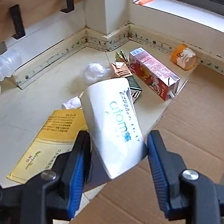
Q: Estimate the physical length of the red juice carton located at column 152, row 73 from the picture.
A: 0.14 meters.
Q: How far into the scene is the cardboard sheet located at column 201, row 120, counting from the camera?
A: 0.40 meters.
Q: Determine whether the red juice carton located at column 152, row 73 is wider than 0.03 meters. Return a boolean.
A: True
